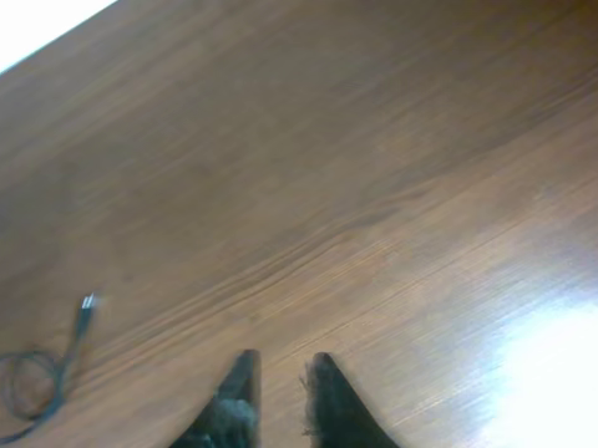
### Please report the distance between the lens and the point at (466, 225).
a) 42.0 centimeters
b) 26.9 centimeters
a)

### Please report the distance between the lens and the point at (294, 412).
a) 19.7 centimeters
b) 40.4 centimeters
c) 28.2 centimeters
b)

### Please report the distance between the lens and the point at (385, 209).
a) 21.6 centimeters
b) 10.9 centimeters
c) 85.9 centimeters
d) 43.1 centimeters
d)

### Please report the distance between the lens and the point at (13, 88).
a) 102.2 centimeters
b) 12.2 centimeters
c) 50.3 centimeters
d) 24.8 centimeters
c)

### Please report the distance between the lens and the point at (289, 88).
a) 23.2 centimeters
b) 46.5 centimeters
b)

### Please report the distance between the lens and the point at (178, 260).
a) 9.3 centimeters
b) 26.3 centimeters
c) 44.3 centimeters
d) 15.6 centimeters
c)

